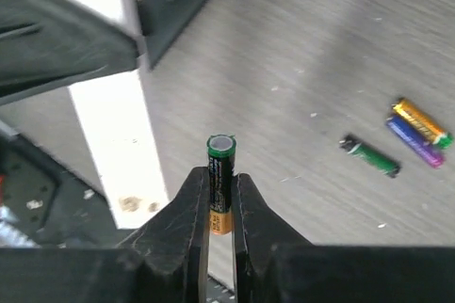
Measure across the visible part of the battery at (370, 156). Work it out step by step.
Actual size ≈ 4.3 cm
Edges: (342, 139), (397, 173)
Size in pixels = √((397 - 342)² + (173 - 139)²) = 65 px
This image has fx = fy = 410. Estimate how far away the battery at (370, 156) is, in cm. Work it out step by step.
Distance = focal length × actual size / size in pixels = 410 × 4.3 / 65 = 27.1 cm
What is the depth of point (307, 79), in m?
0.29
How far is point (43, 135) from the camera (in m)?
0.41
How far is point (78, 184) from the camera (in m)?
0.40
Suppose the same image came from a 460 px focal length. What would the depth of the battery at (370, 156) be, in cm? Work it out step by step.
Distance = focal length × actual size / size in pixels = 460 × 4.3 / 65 = 30.4 cm
